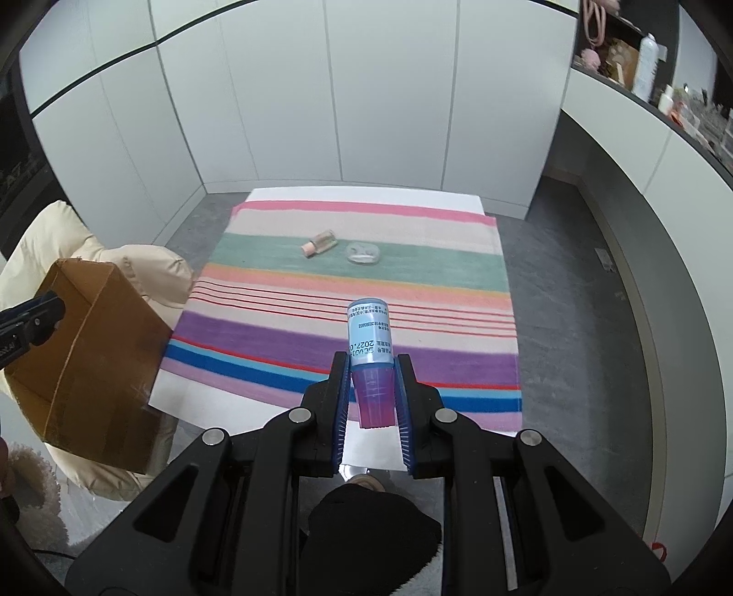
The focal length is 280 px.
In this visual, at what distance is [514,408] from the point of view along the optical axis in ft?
1.05

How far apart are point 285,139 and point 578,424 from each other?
1655 millimetres

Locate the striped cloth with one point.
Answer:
(358,293)

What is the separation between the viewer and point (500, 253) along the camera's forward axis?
0.48m

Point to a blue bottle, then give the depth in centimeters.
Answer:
[369, 339], 12.0 centimeters

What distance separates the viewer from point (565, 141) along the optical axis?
1.25m

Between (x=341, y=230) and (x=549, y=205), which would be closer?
(x=341, y=230)

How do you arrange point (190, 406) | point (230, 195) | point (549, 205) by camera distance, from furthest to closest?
point (230, 195) > point (549, 205) > point (190, 406)

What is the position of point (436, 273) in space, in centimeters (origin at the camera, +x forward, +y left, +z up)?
(46.0, -11.4, 2.8)

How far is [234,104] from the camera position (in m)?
1.00

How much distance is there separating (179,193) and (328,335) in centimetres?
145.9

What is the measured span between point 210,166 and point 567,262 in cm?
193.2

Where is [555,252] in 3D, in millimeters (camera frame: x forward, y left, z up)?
(1094, -871, 174)

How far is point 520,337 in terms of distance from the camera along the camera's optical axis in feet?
2.85

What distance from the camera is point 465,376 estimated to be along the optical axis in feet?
1.16

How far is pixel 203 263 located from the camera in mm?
1136

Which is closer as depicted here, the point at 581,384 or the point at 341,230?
the point at 341,230

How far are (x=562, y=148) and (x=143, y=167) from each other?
236.9 centimetres

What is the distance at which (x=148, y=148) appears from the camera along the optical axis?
3.116 ft
